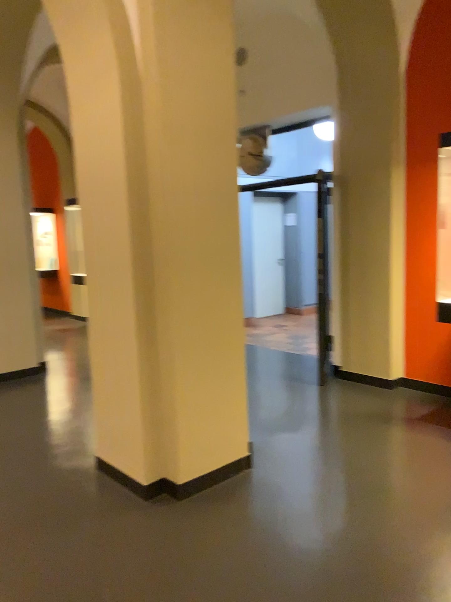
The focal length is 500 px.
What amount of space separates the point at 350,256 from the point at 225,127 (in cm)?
231

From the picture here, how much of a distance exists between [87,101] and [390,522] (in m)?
2.69

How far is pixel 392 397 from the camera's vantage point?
4262mm

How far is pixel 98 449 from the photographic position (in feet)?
10.6

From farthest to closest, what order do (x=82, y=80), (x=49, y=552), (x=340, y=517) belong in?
(x=82, y=80), (x=340, y=517), (x=49, y=552)

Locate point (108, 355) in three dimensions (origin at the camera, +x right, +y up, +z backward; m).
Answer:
(-0.70, -0.37, -3.02)

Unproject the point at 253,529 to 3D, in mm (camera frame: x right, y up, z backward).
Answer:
(143, -1148, -2453)

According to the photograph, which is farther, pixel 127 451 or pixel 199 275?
pixel 127 451

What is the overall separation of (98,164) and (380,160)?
2667 mm

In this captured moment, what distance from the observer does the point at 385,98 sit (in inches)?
170

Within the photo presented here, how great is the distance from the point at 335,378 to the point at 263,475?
6.79 ft

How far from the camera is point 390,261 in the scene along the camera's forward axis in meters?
4.42

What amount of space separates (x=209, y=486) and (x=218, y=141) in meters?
1.95

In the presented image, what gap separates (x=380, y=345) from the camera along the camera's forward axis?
4.57 metres

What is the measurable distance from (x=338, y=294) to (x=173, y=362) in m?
2.47

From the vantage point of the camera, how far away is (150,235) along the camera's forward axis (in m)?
2.67

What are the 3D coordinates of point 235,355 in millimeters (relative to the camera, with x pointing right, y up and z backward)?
(62, -360, -2977)

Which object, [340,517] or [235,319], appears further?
[235,319]

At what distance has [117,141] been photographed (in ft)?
8.82

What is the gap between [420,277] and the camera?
439 centimetres

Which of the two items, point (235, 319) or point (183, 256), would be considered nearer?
point (183, 256)

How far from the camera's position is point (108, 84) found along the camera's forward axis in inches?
104

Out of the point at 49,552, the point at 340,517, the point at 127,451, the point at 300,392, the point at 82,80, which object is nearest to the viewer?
the point at 49,552
